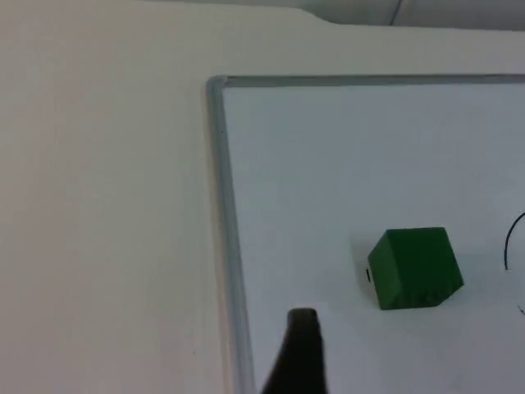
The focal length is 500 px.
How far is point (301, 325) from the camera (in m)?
0.109
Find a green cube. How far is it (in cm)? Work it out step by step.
Pixel: (413, 268)
Opposite edges: (367, 270), (457, 265)
Span in pixels = sqrt((457 - 367)^2 + (270 - 265)^2) = 90 px
Real span ≈ 7.3 cm
Distance from the camera = focal length * real span / span in pixels = 500 * 7.3 / 90 = 40.6 cm
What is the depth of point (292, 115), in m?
0.516
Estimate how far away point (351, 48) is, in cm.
59.4
